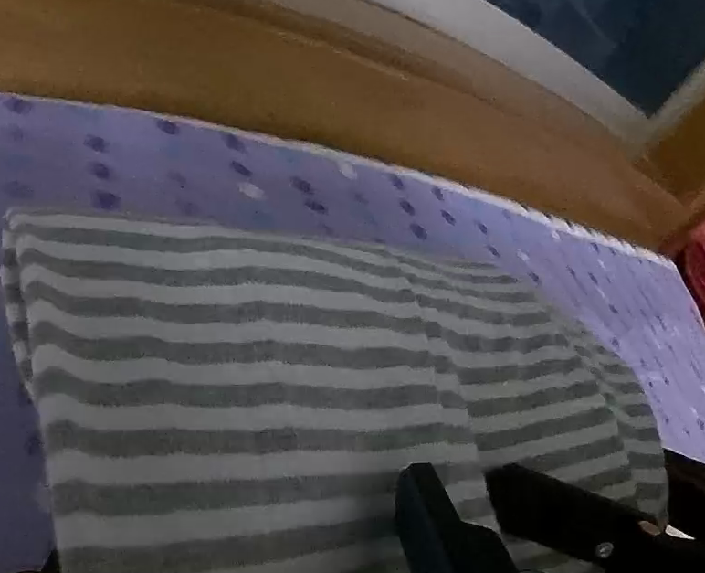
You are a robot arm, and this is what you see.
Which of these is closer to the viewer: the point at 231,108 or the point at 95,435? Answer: point at 95,435
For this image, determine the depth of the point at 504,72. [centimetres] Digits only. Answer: 50.6
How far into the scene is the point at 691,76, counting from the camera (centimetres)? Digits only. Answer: 63.2
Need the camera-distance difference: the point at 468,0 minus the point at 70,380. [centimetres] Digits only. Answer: 35.6
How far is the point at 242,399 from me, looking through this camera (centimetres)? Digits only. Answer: 11.2
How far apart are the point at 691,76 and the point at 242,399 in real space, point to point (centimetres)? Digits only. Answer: 78.4
